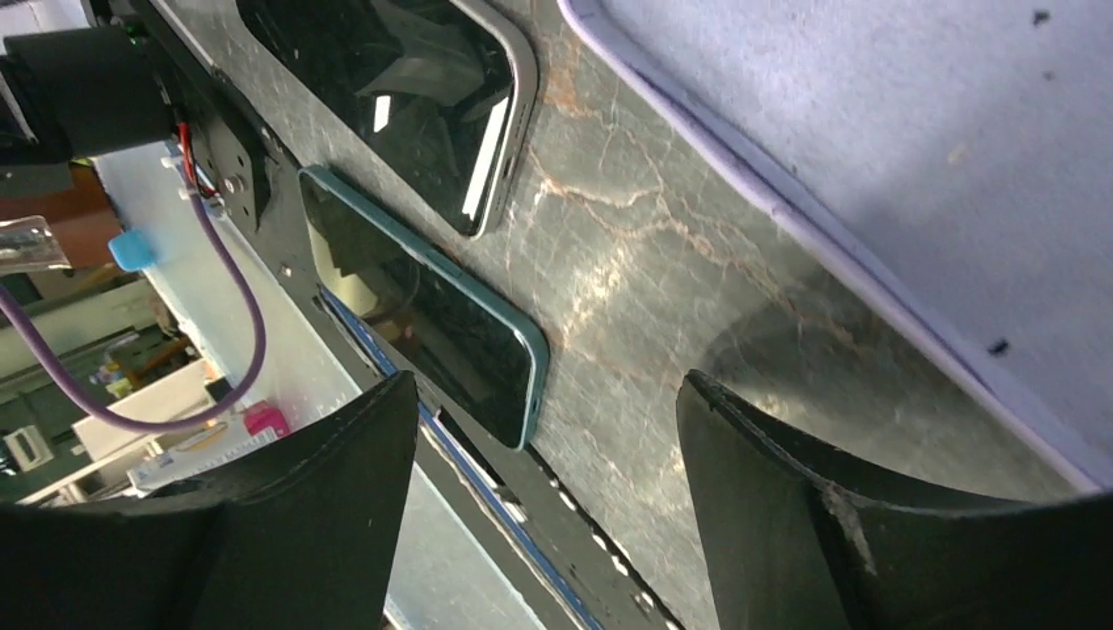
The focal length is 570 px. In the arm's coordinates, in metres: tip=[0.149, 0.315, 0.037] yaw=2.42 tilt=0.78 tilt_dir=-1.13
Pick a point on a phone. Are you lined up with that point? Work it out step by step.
Phone: at (453, 331)
Going straight down, the gripper lands at: (618, 330)
Gap right in the image: about -0.072 m
Gap up in the image: about -0.032 m
Image right, in the arm's axes = (cos(yaw), sin(yaw)) = (cos(2.42), sin(2.42)) = (-0.751, 0.661)
Image up, in the arm's axes = (-sin(yaw), cos(yaw)) = (-0.661, -0.751)
Move = gap right * image right + gap up * image up = -0.072 * (-0.751, 0.661) + (-0.032) * (-0.661, -0.751) = (0.075, -0.024) m
Target = tip + move = (0.149, 0.315) + (0.075, -0.024) = (0.224, 0.291) m
Distance to move = sqrt(0.075^2 + (-0.024)^2) = 0.079 m
Lined up (within 0.02 m)? 0.079 >= 0.02, so no
